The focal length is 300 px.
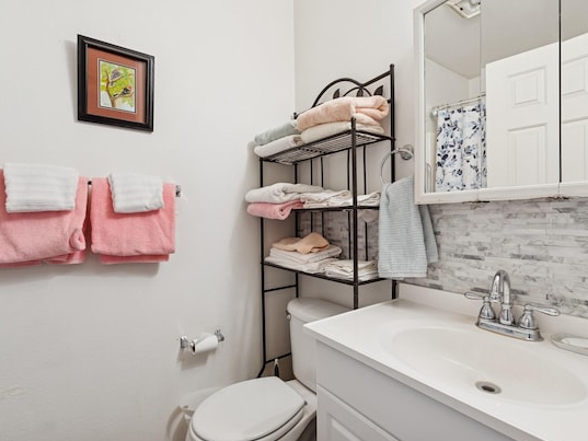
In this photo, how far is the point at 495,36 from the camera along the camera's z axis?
33.2 inches

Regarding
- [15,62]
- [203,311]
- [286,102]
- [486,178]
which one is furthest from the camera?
[286,102]

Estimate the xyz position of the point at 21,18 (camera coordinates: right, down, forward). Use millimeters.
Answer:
(-922, -689, 1071)

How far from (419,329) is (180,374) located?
1.07 metres

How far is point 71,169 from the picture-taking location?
111cm

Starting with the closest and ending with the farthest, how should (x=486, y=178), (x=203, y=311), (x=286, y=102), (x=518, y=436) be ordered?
(x=518, y=436)
(x=486, y=178)
(x=203, y=311)
(x=286, y=102)

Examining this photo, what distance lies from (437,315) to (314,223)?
2.55ft

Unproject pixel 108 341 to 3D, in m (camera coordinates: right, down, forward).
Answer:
(-0.72, 0.48, 1.23)

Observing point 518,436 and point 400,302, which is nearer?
point 518,436

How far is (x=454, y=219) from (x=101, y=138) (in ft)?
4.43

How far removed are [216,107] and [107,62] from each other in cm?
44

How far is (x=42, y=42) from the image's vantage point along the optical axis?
1.10 metres

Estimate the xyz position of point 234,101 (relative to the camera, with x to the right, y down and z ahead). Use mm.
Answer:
(-291, -597, 1516)

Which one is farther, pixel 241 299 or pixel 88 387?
pixel 241 299

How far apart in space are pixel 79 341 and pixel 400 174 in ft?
4.53

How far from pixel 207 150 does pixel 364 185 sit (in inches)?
29.5

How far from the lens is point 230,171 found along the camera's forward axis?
1.51 meters

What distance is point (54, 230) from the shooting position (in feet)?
3.49

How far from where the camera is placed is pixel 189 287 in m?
1.40

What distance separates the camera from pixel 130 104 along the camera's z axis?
1252mm

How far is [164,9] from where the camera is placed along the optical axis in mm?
1335

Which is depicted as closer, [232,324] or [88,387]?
[88,387]

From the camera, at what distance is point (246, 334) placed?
1569 mm
